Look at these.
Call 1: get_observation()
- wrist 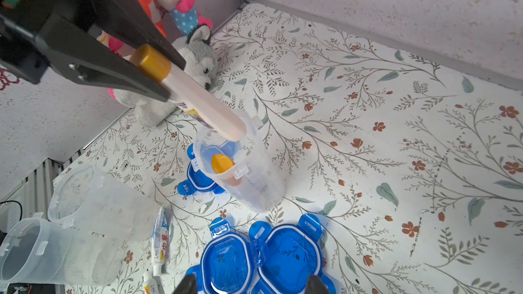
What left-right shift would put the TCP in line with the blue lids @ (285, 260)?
It comes to 1.7 inches right.
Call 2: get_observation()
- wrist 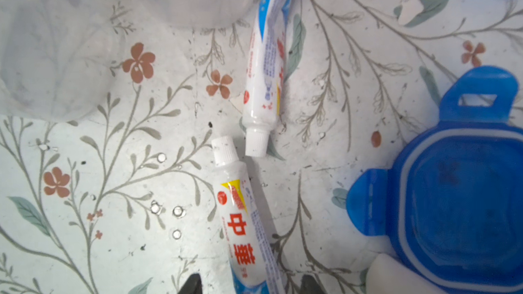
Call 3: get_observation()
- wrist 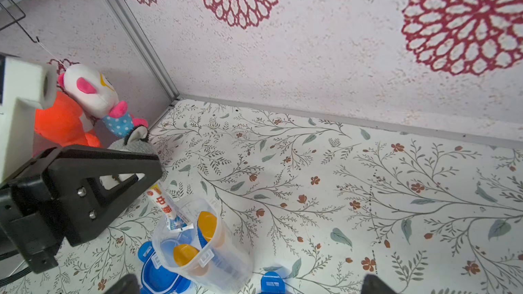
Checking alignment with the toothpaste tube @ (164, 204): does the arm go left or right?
left
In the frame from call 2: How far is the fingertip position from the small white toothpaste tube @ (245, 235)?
About 0.9 inches from the small white toothpaste tube @ (245, 235).
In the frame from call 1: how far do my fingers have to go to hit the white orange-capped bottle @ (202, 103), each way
Move 1.6 inches left, 1.7 inches up and 4.8 inches forward.
